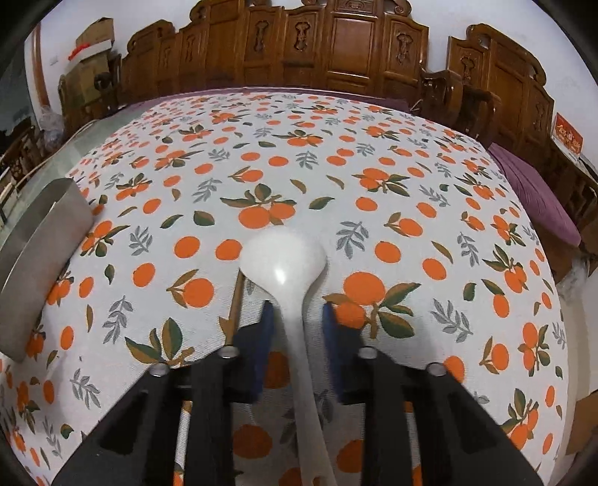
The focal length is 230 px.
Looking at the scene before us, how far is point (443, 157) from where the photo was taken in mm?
268

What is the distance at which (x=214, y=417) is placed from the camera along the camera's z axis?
48mm

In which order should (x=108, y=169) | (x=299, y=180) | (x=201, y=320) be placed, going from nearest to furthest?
(x=201, y=320), (x=299, y=180), (x=108, y=169)

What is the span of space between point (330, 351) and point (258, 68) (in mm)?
1288

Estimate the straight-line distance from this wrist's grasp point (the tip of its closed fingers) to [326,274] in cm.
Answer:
3.4

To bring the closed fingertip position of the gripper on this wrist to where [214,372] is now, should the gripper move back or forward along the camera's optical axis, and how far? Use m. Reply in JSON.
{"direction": "back", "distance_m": 0.063}

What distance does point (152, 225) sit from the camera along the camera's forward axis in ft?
0.572

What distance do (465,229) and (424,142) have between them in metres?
0.193

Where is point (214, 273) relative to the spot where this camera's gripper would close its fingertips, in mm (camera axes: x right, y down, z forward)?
(-56, -22, 17)

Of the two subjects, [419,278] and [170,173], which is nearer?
[419,278]

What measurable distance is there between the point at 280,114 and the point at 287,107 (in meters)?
0.042

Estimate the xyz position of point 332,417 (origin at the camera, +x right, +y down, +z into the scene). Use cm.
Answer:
(1.8, 8.4, 9.4)

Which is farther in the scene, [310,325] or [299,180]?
[299,180]

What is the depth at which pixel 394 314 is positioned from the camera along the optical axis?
12.9cm

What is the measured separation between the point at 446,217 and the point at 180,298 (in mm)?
233

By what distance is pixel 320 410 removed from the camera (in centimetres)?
9.7

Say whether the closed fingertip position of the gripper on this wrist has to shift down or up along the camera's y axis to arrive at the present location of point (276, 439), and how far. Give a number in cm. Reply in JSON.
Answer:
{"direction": "down", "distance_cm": 5.7}

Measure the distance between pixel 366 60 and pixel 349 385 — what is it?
117.9 cm

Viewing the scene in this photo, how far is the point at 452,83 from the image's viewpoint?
0.343 m

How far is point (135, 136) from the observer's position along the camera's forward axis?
329mm

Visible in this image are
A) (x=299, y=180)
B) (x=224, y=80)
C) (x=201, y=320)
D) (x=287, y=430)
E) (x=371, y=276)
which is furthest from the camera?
(x=224, y=80)

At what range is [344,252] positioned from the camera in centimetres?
15.8

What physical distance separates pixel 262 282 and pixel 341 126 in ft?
0.908

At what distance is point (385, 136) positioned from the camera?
29.1 cm

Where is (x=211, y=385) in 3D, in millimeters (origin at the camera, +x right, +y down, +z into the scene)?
(-27, 42, 60)

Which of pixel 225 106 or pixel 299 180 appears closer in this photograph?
pixel 299 180

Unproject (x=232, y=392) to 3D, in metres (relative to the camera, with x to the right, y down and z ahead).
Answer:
(-0.021, 0.046, 0.063)
